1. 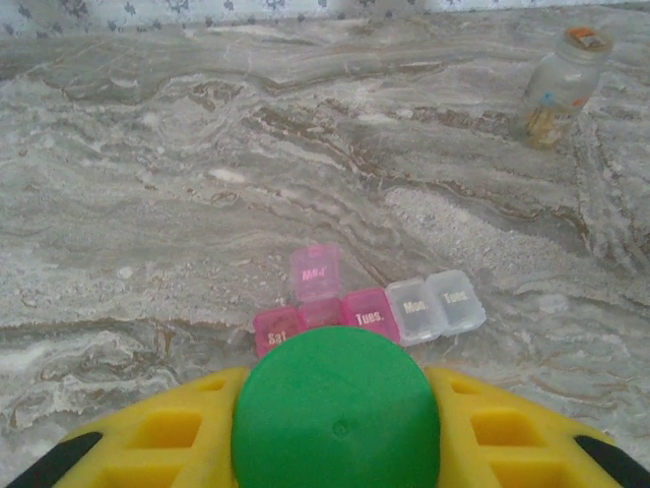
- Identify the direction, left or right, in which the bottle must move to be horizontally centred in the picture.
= left
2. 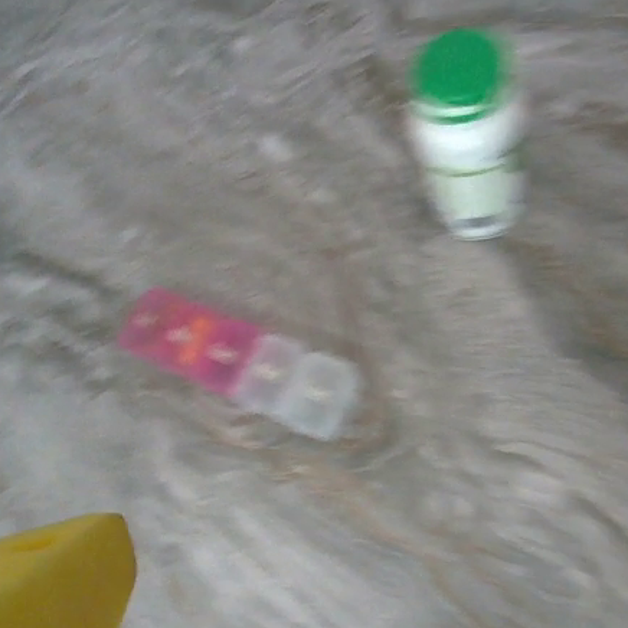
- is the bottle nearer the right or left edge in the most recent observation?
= right
